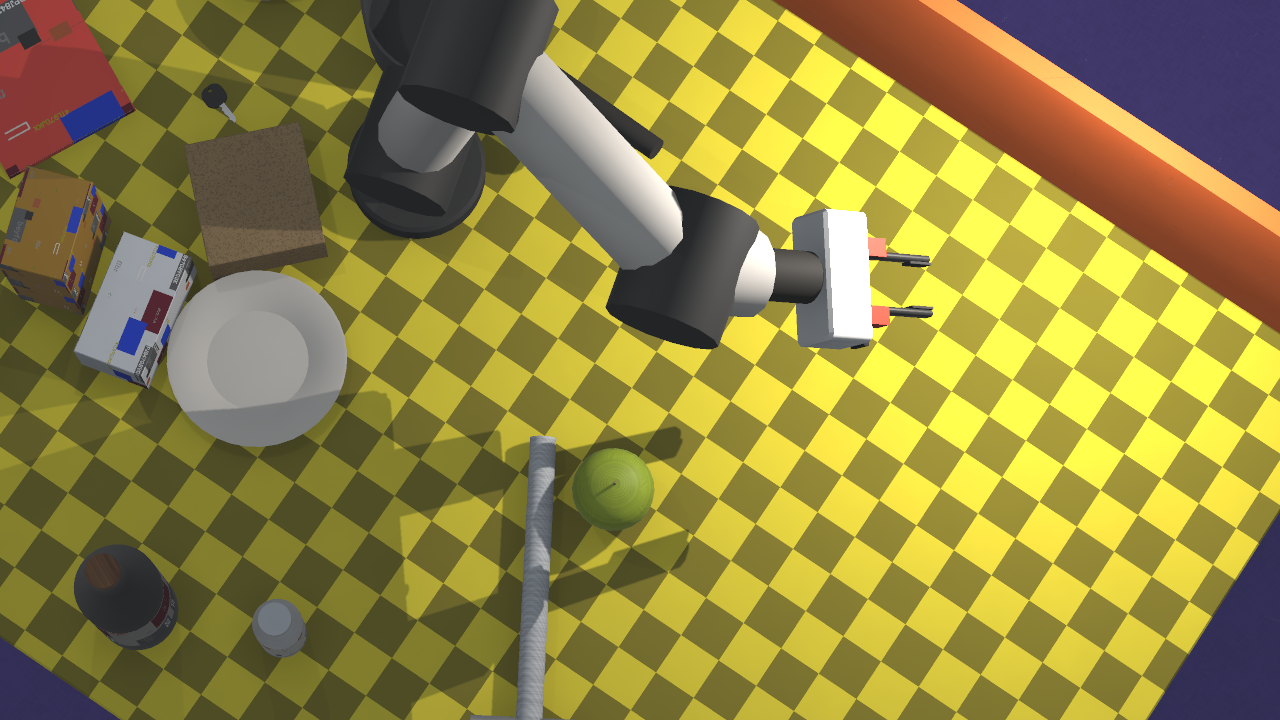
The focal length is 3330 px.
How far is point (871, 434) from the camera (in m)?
3.212
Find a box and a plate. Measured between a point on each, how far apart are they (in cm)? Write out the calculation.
Box: at (255, 200), depth ≈ 316.1 cm
Plate: at (256, 358), depth ≈ 319.5 cm
Gap in the image plane ≈ 15.0 cm
Depth gap = 319.5 - 316.1 = 3.4 cm
Distance = √(gap in the image plane² + depth gap²) = √(15.0² + 3.4²) = 15.4 cm
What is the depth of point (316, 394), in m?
3.183
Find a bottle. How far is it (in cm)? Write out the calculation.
Pixel: (126, 597)
Edge pixels: (97, 626), (156, 567)
Span in the image = √((156 - 97)² + (626 - 567)²) = 83 px
Real span ≈ 7.4 cm
Distance = focal length × real span / span in the image = 3330 × 7.4 / 83 = 296.9 cm
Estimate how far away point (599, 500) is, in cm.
312.0
